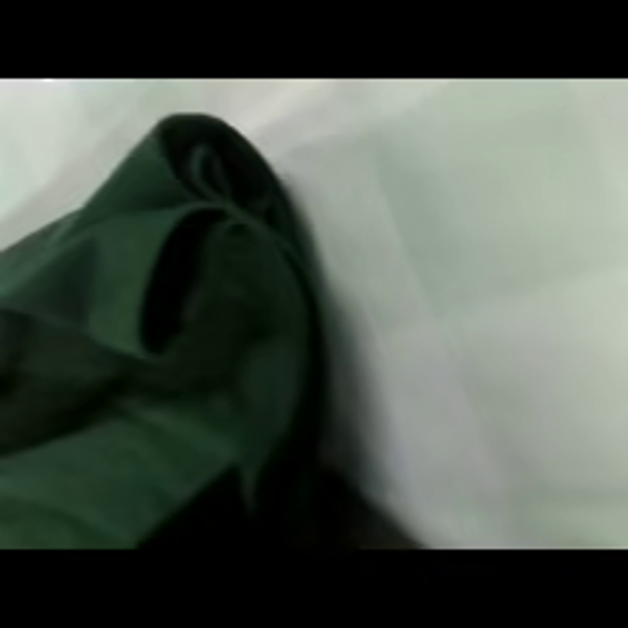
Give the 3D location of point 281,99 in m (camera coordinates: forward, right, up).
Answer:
(0.137, 0.002, 0.053)

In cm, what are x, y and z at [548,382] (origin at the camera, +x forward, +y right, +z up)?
(12.5, 5.3, -0.7)

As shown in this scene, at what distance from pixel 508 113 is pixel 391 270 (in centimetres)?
3.9

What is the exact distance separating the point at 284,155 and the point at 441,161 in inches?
1.48

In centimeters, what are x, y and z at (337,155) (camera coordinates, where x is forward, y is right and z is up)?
(13.4, 1.4, 4.0)

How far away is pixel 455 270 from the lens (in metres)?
0.13

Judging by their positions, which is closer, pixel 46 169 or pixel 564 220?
pixel 564 220

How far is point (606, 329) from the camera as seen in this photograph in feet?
0.37

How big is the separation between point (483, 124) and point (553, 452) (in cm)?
6.6

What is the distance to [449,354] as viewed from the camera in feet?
0.45

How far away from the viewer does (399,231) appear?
132 mm

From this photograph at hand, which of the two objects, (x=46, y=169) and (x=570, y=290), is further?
(x=46, y=169)

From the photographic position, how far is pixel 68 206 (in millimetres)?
203

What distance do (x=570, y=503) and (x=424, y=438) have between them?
0.03m

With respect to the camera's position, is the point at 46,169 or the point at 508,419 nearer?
the point at 508,419

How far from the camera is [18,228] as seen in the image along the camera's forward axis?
8.95 inches

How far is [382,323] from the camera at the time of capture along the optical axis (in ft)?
0.47

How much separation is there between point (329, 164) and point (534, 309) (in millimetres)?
51

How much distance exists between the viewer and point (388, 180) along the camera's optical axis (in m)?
0.13

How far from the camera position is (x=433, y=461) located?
150mm
